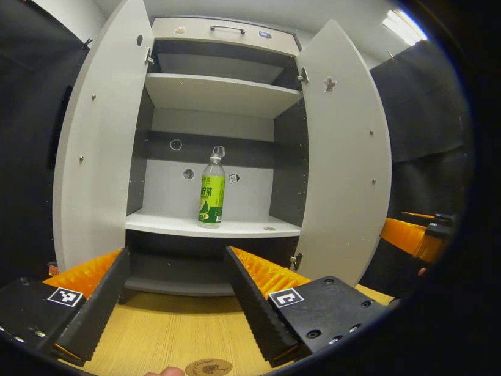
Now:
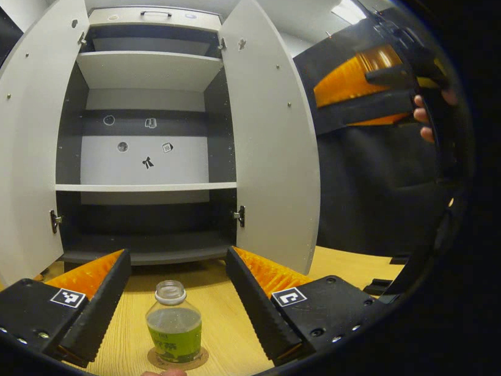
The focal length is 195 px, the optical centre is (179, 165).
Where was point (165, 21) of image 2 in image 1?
[238, 39]
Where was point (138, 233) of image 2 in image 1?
[193, 259]
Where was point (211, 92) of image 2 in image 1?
[282, 121]
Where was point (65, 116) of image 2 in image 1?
[136, 142]
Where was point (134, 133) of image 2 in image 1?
[201, 161]
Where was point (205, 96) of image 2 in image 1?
[275, 124]
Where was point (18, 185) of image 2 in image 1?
[94, 243]
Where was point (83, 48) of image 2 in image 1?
[150, 68]
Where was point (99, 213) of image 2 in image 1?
[157, 237]
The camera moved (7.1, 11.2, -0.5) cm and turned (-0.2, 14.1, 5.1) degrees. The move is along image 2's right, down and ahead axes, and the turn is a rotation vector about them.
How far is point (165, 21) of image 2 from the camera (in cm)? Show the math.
Same point in image 1: (238, 39)
Lens distortion: too large to triangulate
Depth ≈ 49.1 cm
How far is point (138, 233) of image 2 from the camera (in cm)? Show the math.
Same point in image 1: (193, 259)
Lens distortion: too large to triangulate
Depth ≈ 62.7 cm
